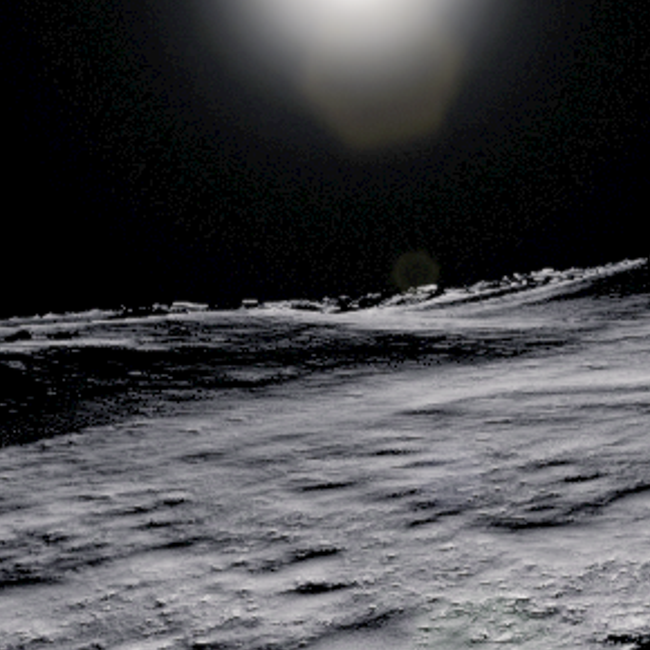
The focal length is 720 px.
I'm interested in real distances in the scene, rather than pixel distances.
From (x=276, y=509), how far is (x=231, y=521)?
2.02 feet

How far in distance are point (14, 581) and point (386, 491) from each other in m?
4.61

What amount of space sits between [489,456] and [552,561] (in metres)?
4.81

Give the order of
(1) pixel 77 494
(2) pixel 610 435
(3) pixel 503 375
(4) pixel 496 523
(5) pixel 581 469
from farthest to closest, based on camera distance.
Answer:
(3) pixel 503 375 > (1) pixel 77 494 > (2) pixel 610 435 > (5) pixel 581 469 > (4) pixel 496 523

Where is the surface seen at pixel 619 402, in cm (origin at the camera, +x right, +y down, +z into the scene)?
(596, 160, 1368)

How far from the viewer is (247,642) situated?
19.0 feet

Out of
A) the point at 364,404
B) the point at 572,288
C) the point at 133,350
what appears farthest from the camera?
the point at 572,288

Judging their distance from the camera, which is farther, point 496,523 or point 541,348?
point 541,348

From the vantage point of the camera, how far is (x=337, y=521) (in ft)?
29.4

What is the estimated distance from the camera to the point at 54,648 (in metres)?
6.46

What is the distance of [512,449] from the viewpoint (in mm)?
11220

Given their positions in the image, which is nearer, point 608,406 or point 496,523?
point 496,523

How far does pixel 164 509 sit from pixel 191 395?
10.6 metres

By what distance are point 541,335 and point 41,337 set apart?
68.4ft

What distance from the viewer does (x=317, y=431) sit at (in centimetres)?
1509

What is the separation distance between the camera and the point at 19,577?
29.1 ft

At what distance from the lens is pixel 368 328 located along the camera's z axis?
30.9 metres

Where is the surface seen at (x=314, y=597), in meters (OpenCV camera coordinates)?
(-0.06, 2.52, 6.52)

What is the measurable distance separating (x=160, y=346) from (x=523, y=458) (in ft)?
66.9

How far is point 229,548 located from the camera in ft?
28.2

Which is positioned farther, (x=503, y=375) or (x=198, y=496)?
(x=503, y=375)

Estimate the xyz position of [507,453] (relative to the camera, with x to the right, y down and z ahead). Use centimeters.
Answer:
(293, 208, 1098)

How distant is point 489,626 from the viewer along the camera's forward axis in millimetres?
5157
